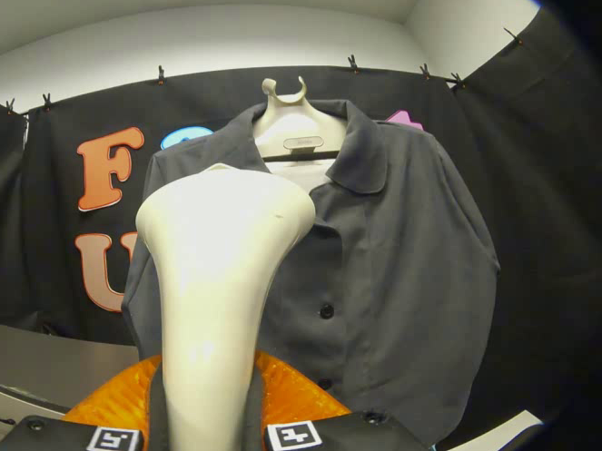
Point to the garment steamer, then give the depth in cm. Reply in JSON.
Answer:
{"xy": [219, 289], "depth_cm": 11.0}

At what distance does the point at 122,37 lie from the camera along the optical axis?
116.5cm

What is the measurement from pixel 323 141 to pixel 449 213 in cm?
18.9

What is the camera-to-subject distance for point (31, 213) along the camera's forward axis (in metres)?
0.841

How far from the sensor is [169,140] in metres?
0.953

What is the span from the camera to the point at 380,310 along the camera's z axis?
1.007ft

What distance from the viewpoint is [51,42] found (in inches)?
45.12

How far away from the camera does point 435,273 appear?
0.321 meters

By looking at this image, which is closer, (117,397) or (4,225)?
(117,397)

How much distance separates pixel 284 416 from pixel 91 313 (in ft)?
3.797

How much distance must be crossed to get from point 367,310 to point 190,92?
1.105 m

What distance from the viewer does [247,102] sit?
1012 mm

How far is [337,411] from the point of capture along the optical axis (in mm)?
83

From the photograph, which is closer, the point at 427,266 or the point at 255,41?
the point at 427,266

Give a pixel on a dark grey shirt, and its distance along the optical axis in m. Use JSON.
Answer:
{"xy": [397, 271], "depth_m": 0.322}

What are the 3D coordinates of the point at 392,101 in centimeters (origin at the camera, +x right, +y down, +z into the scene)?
(41.3, -55.7, 107.8)

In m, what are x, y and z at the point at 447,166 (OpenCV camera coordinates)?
(0.203, -0.086, 0.359)

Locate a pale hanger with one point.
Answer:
(291, 131)

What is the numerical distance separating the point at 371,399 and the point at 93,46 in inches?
82.40

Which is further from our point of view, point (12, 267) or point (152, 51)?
point (152, 51)
